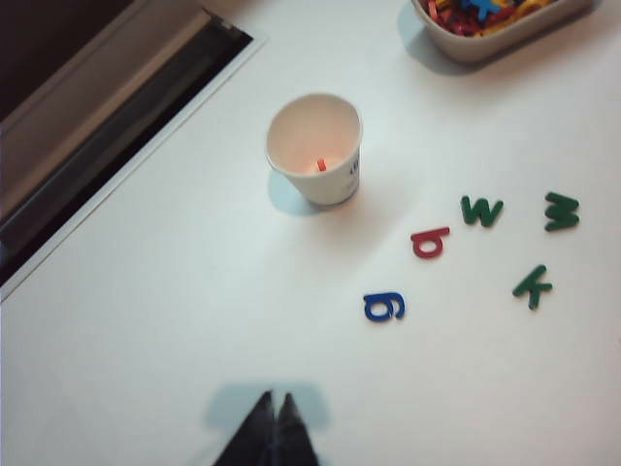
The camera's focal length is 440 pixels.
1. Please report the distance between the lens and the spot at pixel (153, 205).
The camera is 431 millimeters from the spot at pixel (153, 205).
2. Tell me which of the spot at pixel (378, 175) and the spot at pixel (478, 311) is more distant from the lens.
That's the spot at pixel (378, 175).
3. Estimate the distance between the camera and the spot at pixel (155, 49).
Somewhere near 500 millimeters.
